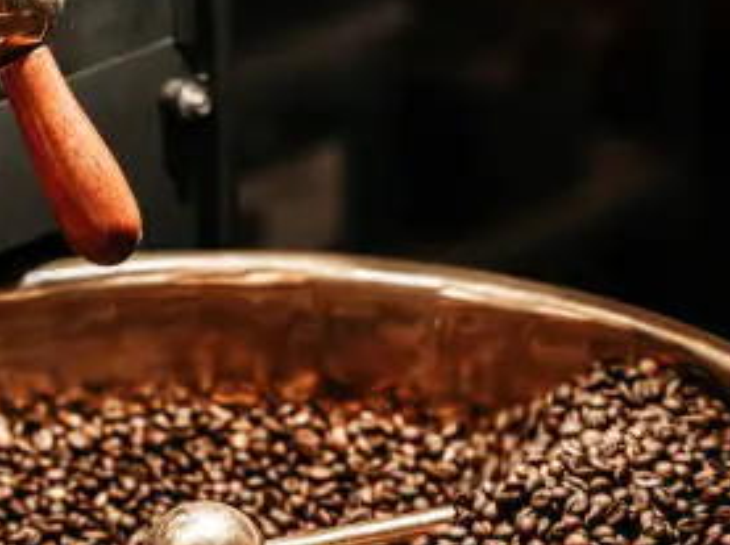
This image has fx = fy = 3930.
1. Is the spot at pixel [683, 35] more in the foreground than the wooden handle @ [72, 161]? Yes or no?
no
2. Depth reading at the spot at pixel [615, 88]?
6.7 ft
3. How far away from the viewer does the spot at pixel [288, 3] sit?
6.5 ft
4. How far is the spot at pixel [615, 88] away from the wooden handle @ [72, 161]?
1.7 ft
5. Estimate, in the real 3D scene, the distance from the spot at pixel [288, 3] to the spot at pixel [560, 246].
0.7 ft
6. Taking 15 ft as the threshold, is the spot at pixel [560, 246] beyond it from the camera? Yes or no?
no
